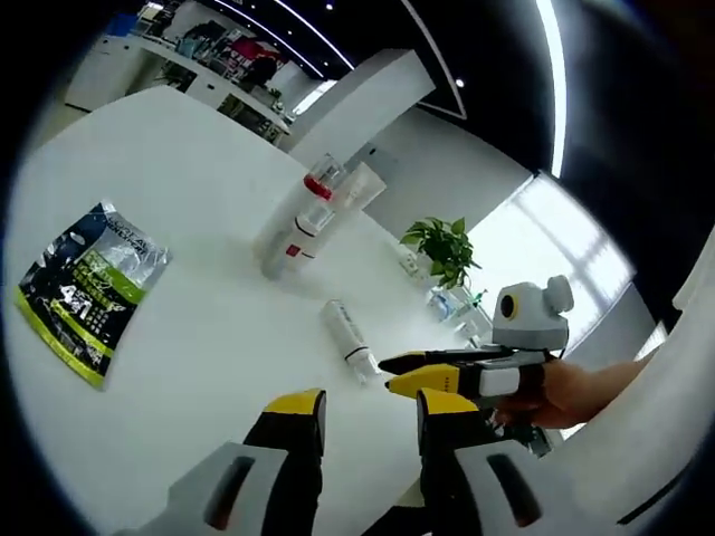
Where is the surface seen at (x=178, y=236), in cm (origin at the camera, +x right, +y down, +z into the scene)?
(-21.2, -5.2, 19.7)

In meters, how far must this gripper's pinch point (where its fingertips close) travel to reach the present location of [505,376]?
0.11

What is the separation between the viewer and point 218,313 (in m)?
0.19

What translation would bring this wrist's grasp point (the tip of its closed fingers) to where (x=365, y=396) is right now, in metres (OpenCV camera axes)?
(0.000, 0.093, 0.150)

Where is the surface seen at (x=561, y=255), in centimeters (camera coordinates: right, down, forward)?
(201.7, -29.3, 184.3)

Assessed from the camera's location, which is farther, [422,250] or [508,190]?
[508,190]

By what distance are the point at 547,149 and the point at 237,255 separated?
3.04 meters

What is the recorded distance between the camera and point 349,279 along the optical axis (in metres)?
0.50

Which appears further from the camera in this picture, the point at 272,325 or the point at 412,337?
the point at 412,337

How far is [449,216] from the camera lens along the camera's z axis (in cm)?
254.2

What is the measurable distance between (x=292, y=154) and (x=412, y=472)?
2808mm

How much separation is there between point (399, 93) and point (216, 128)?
2546mm

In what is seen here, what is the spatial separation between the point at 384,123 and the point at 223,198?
279.1 cm

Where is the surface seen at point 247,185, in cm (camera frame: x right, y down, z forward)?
(-24.9, -20.1, 41.3)

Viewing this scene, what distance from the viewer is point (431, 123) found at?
112.33 inches

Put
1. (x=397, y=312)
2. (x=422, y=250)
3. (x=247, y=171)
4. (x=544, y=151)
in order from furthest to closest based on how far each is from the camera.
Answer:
1. (x=544, y=151)
2. (x=422, y=250)
3. (x=397, y=312)
4. (x=247, y=171)

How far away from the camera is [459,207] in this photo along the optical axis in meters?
2.50

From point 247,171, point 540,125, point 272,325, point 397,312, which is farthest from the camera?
point 540,125

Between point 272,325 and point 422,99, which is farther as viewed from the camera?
point 422,99

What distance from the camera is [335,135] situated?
2.31 metres

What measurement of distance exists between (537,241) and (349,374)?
2.57 m

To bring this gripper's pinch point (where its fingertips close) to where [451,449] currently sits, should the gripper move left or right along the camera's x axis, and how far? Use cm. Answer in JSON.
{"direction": "right", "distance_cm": 3.0}

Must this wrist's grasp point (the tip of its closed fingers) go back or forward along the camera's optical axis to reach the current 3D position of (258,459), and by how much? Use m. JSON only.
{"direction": "back", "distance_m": 0.074}

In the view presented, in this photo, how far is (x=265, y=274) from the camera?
0.29 meters

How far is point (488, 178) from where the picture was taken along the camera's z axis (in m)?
2.36

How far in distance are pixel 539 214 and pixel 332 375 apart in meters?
2.75

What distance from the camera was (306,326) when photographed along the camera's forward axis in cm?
28.6
